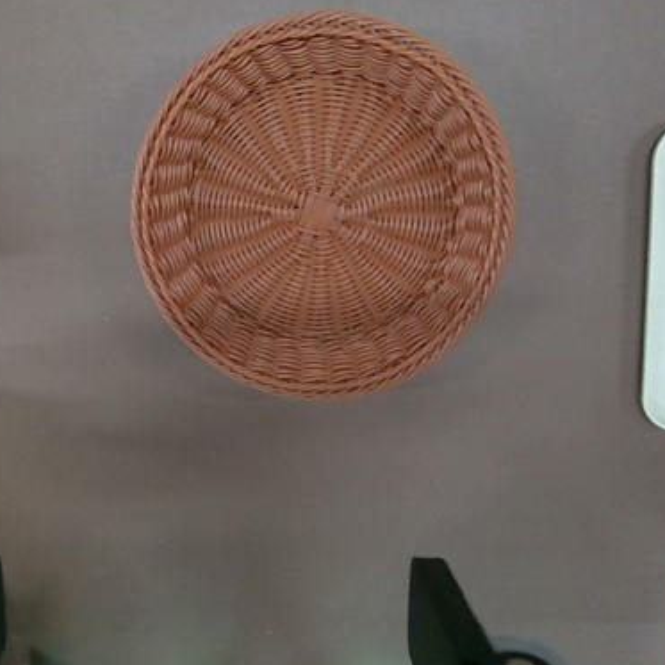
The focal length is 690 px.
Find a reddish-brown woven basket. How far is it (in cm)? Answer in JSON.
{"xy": [323, 207], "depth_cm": 57.2}
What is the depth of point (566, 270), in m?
0.58
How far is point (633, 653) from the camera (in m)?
0.68
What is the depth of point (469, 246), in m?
0.55
